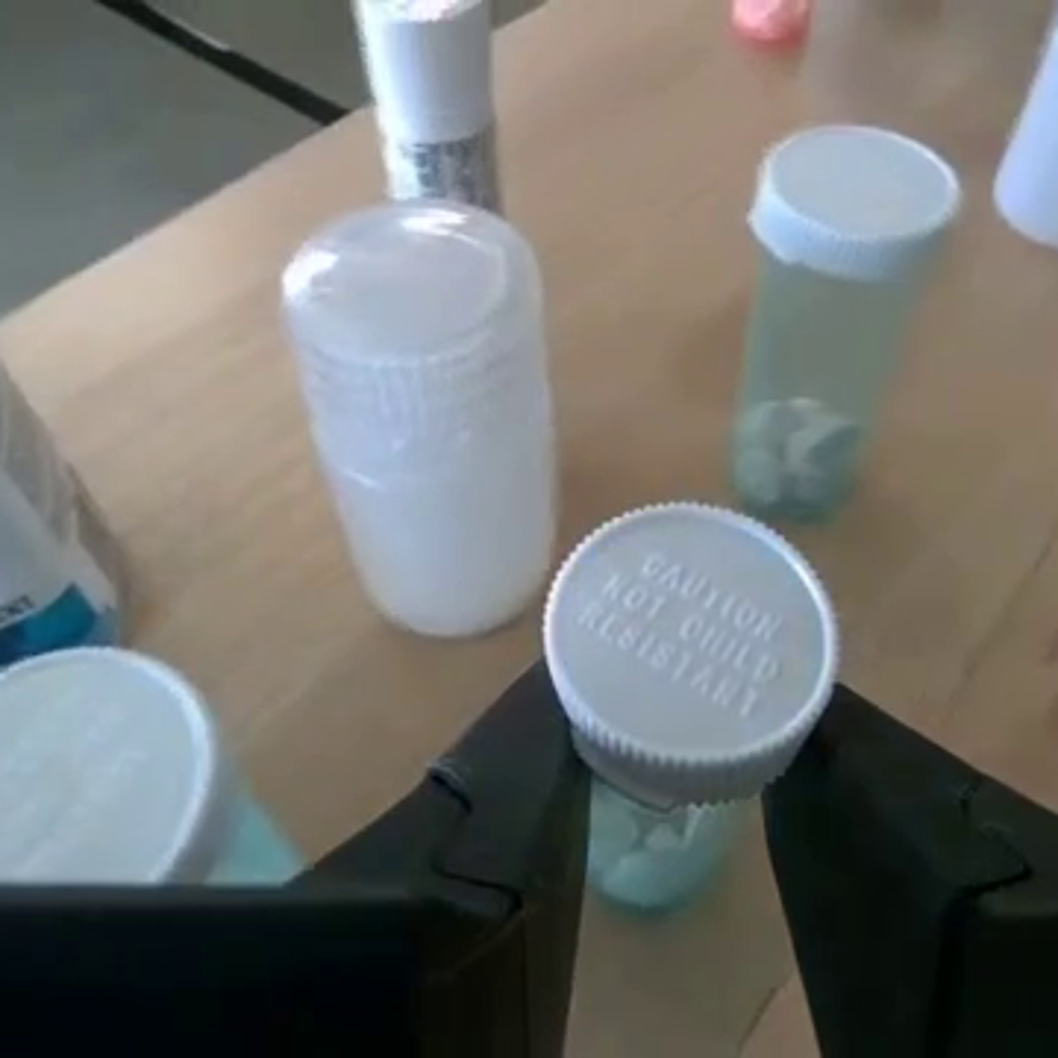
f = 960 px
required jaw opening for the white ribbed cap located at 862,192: 1.0 in.
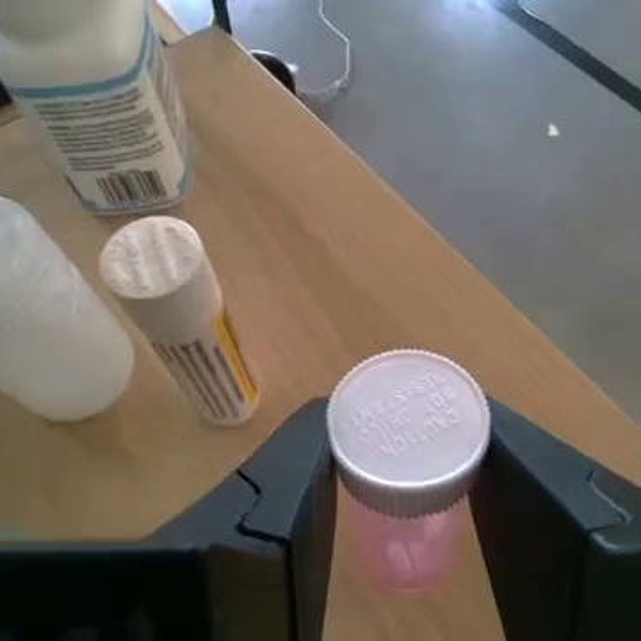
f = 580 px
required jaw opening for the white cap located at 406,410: 1.0 in.
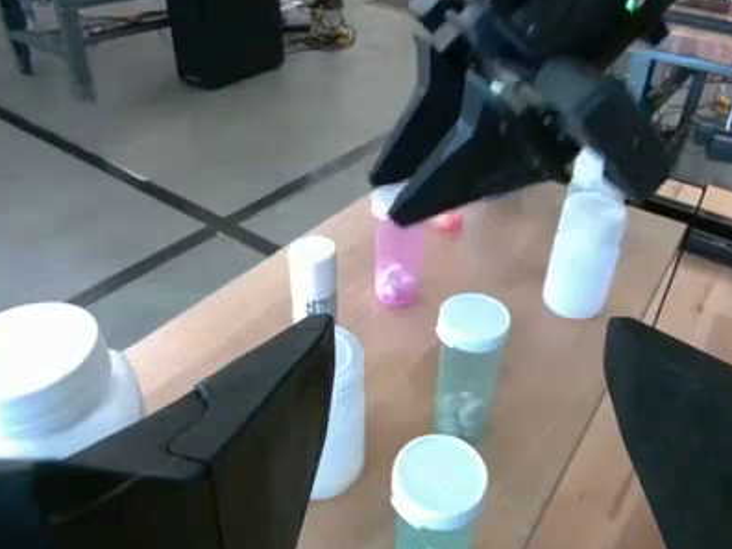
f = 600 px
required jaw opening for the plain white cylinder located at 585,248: 1.3 in.
